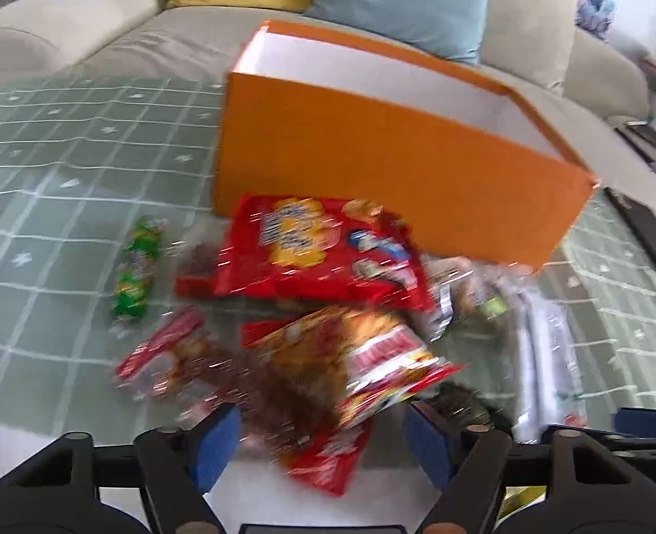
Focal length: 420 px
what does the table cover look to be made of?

Clear plastic over patterned cloth

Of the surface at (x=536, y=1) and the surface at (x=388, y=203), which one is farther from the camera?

It would be the surface at (x=536, y=1).

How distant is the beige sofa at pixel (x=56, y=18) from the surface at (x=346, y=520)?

They're about 85.0 centimetres apart.

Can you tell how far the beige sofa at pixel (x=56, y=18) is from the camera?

I'd say 54.4 centimetres.

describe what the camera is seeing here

A pile of wrapped snacks and sweets lies on a green checked table cover in front of an open box, with a couch behind and black and blue gripper parts along the bottom edge.

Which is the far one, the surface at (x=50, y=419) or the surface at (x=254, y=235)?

The farther one is the surface at (x=254, y=235).

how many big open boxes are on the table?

There is one.

